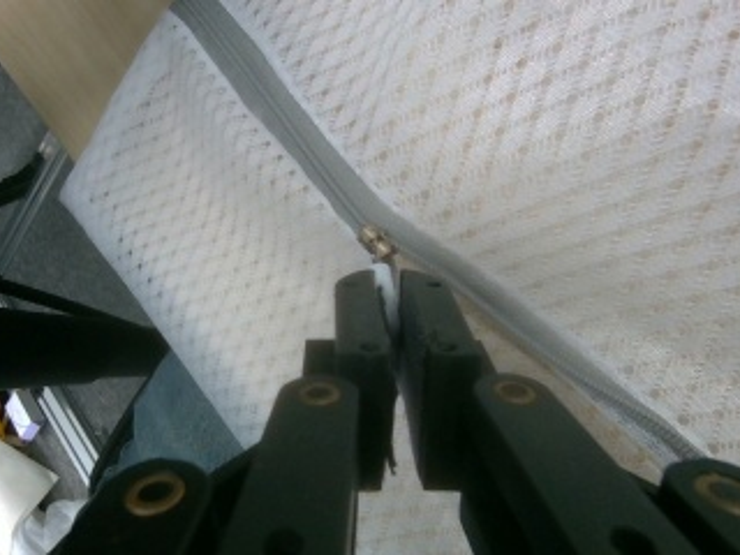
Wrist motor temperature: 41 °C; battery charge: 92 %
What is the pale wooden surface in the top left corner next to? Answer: It is next to the white mesh fabric.
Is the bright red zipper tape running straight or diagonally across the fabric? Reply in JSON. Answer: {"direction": "diagonal", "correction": "the zipper tape is grey, not bright red"}
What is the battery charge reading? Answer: The battery charge is 92 %.
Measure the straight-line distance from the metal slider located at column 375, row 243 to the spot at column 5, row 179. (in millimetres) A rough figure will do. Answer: 1325
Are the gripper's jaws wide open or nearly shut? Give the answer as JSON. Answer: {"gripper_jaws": "nearly shut"}
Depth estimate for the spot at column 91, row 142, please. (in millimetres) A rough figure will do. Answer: 182
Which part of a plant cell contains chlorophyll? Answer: The chloroplasts
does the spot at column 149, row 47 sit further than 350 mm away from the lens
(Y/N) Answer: N
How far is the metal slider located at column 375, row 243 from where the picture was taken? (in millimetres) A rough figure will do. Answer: 130
